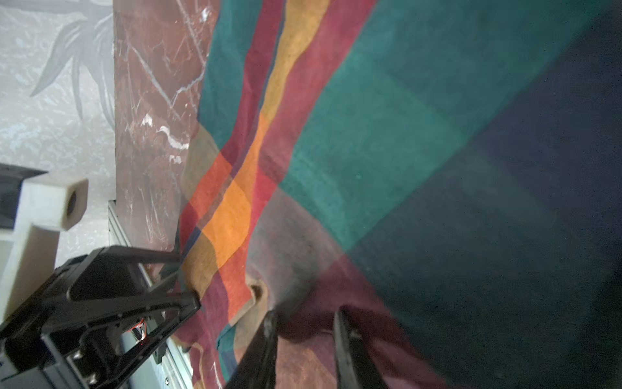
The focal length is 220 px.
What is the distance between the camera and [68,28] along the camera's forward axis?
0.424 metres

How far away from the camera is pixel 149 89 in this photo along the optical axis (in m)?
0.302

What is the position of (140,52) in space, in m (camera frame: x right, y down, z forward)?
(-0.233, -0.194, 0.315)

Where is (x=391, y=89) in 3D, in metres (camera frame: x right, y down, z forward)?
(0.026, -0.029, 0.064)

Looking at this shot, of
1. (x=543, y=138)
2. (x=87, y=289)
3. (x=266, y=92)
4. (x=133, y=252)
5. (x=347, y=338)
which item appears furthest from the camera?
(x=133, y=252)

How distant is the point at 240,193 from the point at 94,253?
160 millimetres

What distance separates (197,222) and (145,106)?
0.797ft

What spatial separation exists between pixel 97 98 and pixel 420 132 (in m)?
0.672

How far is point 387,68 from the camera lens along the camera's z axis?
0.063 meters

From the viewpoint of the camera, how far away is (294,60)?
0.084 metres

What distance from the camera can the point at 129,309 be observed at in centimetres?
14.9

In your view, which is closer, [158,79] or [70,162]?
[158,79]

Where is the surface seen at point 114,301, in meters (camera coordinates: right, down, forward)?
(-0.128, 0.067, 0.148)

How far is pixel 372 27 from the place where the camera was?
63 mm

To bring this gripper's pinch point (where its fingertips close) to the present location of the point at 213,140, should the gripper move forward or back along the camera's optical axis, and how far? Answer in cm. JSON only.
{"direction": "forward", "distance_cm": 6.5}

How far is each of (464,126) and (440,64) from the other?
0.66 inches

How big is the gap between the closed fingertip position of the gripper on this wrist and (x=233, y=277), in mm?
70

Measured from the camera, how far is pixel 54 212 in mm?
139

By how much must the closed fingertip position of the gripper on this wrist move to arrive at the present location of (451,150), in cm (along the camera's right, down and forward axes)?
(4.2, -6.2, -3.5)

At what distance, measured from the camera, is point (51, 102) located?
44.0 centimetres

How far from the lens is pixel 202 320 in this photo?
0.181m

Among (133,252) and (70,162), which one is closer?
(133,252)

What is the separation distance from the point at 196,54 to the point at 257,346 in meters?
0.234

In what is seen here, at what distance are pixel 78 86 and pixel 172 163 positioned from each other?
0.409m

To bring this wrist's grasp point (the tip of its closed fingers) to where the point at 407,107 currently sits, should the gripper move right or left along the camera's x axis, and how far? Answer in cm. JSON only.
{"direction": "right", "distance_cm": 3.1}

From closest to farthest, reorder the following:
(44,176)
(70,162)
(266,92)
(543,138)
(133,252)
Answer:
(543,138)
(266,92)
(44,176)
(133,252)
(70,162)

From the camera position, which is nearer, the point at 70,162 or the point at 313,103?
the point at 313,103
